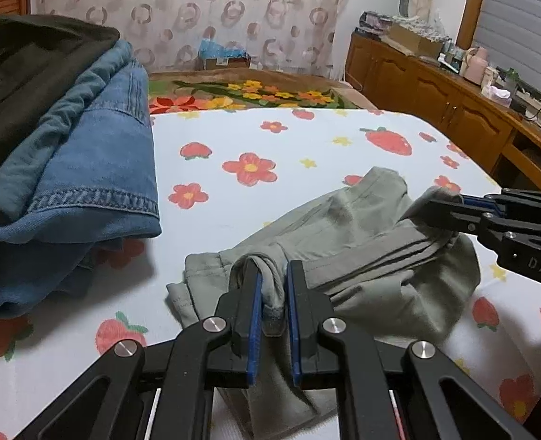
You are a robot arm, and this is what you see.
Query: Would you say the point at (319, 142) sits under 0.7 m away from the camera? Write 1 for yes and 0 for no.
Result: 1
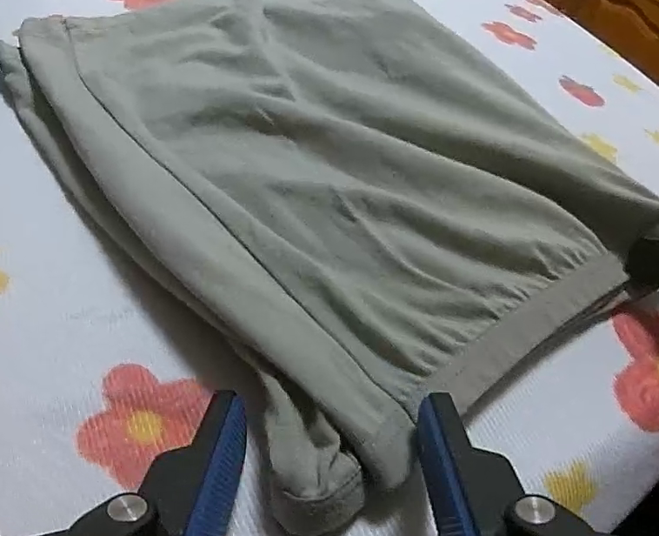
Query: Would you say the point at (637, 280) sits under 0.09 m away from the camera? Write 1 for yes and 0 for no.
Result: 0
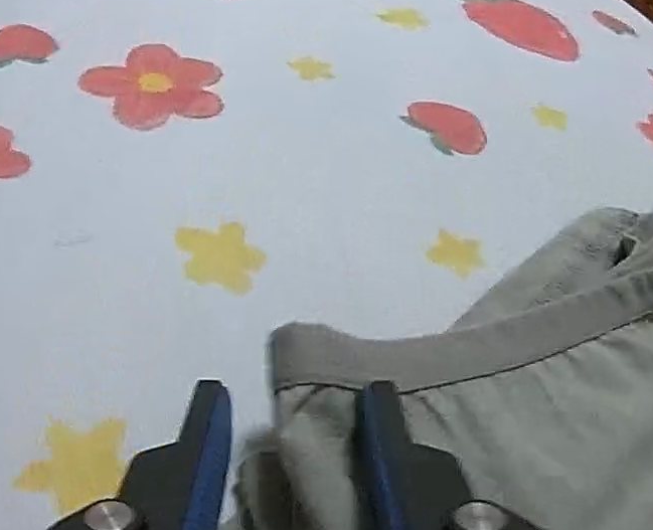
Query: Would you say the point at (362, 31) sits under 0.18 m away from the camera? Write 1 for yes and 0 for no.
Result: 0
